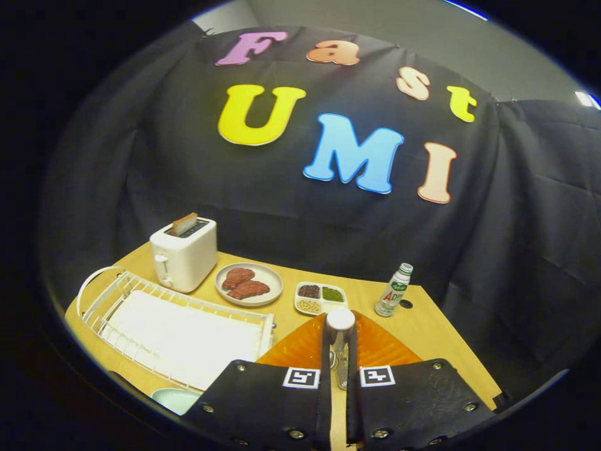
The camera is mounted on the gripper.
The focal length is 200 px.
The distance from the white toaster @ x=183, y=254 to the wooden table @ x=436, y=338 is 70.8 cm.
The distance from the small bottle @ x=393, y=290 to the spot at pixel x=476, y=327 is 68.2 cm.
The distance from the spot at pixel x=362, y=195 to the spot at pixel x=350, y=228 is 15.7 cm.
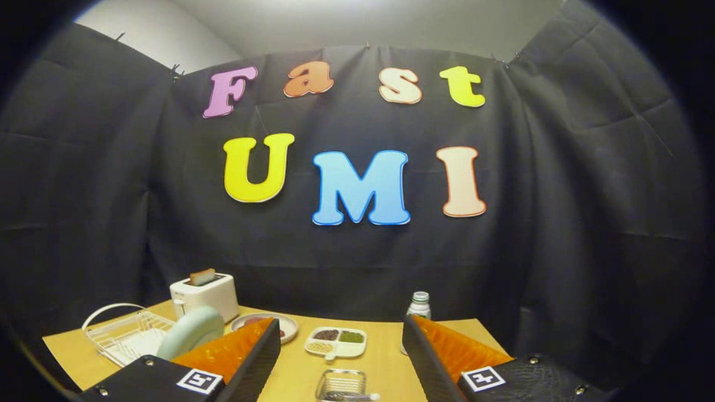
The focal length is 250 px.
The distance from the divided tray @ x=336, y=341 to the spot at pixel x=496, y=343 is 43.6 cm.
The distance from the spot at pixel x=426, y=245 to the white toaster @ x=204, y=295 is 73.6 cm.
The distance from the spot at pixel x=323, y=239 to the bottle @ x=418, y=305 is 47.9 cm.
